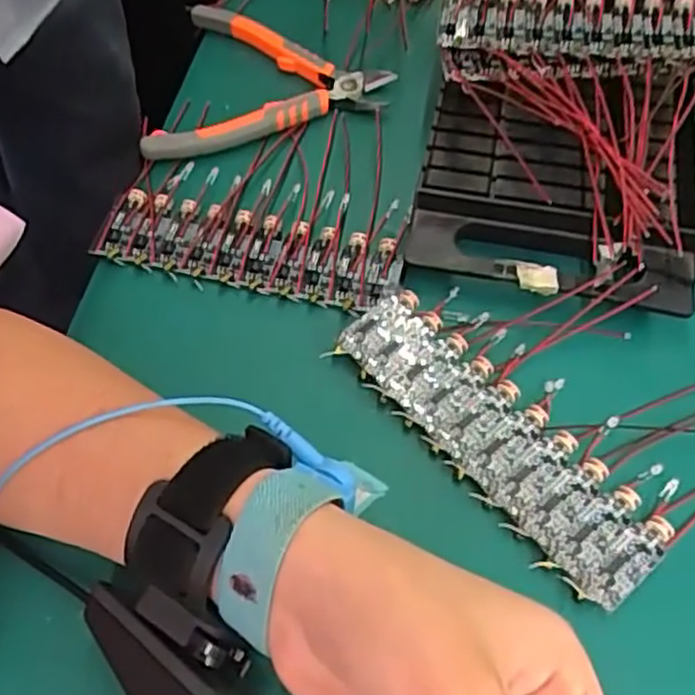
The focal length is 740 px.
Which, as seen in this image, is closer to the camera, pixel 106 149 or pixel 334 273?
pixel 334 273

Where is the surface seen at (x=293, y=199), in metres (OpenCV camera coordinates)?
(-0.030, -0.082, 0.402)

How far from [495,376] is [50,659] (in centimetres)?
21.9

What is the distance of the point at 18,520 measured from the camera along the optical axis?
28.3cm

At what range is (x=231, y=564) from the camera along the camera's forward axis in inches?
8.92

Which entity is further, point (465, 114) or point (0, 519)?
point (465, 114)

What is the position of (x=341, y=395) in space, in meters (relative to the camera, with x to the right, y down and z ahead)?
(-0.004, 0.022, 0.352)

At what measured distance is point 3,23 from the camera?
1.902 feet

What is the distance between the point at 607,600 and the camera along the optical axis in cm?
30.2

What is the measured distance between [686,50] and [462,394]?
22.7 centimetres

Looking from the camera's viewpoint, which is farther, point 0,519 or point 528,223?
point 528,223

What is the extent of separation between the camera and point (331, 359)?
0.353 meters

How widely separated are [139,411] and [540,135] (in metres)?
0.292

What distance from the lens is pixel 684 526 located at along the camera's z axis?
32.0 cm

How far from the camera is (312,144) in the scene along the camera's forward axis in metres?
0.439

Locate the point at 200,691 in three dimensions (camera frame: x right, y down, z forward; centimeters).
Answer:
(-4.5, 10.5, 23.2)

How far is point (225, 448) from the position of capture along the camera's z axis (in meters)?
0.251

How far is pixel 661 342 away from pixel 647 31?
6.94 inches

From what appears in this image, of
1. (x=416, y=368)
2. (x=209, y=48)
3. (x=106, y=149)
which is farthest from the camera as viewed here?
(x=106, y=149)

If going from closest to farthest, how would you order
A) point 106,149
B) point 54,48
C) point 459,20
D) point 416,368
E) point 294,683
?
point 294,683, point 416,368, point 459,20, point 54,48, point 106,149

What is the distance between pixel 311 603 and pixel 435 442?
134 mm

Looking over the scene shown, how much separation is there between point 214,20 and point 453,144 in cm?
19.2

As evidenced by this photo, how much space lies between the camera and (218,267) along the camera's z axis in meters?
0.380
